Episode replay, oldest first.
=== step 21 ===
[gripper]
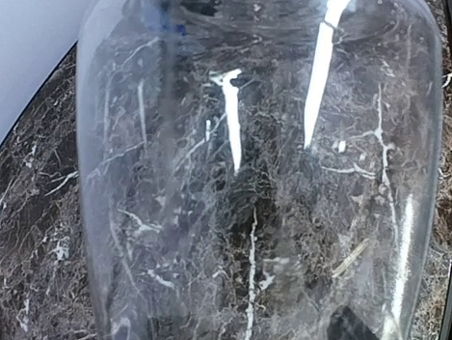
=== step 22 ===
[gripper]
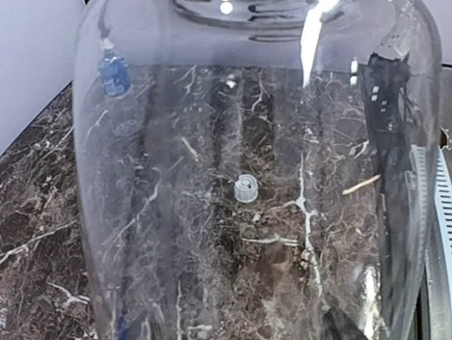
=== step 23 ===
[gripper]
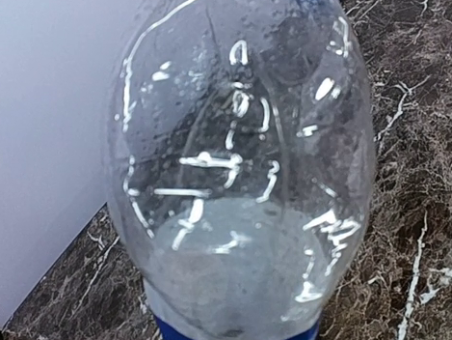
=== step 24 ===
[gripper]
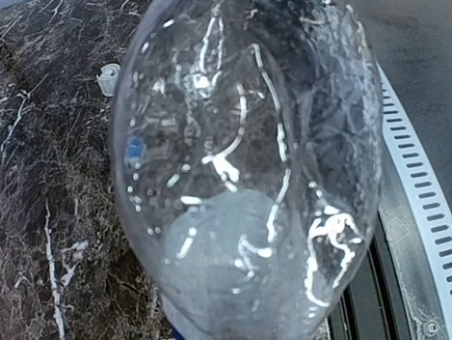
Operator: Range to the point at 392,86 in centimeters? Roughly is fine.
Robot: 33 cm
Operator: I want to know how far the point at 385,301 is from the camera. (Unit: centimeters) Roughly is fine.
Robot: 21 cm
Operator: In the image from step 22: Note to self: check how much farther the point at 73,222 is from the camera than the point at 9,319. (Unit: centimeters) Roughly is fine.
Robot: 11 cm
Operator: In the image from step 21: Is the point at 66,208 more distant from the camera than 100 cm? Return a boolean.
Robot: false
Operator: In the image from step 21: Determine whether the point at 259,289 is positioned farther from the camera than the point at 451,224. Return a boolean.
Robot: false
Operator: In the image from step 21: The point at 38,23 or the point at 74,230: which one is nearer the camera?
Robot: the point at 74,230
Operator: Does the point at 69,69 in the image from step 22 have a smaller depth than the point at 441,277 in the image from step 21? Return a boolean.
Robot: false
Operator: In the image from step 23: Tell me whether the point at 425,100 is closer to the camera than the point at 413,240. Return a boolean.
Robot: false
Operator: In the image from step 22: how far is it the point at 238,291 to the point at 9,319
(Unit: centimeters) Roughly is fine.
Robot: 33 cm
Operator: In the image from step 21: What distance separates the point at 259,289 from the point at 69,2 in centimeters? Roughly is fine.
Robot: 65 cm
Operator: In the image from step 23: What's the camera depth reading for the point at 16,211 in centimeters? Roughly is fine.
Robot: 49 cm
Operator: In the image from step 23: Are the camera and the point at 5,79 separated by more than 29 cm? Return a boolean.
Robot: true
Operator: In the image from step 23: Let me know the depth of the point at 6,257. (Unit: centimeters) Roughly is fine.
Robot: 50 cm
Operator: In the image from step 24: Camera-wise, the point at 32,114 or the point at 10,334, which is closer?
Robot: the point at 10,334
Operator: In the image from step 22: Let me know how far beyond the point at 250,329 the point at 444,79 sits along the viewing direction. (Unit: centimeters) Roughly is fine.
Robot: 42 cm
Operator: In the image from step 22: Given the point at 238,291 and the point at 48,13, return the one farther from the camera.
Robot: the point at 48,13
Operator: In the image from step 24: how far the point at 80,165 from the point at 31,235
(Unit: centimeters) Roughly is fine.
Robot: 9 cm
